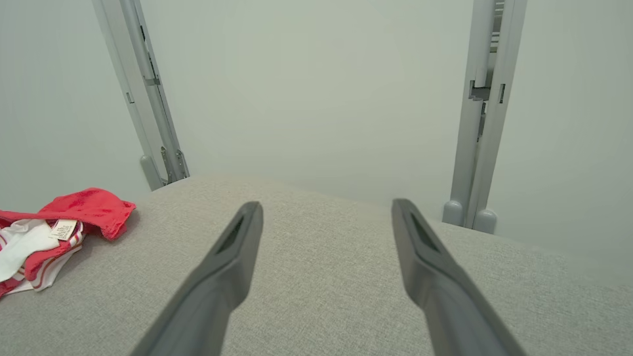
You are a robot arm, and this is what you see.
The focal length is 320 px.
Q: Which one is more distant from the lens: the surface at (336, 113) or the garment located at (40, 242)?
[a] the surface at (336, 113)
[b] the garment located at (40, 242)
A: a
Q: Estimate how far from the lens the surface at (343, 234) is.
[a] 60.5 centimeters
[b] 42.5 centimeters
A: b
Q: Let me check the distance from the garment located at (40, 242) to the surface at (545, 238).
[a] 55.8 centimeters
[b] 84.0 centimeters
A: b
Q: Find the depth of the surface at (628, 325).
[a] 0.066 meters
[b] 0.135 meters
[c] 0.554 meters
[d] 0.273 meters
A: d
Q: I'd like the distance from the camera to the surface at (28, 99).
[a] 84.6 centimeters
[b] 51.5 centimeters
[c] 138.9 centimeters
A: a
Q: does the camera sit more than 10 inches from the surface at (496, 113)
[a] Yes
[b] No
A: a
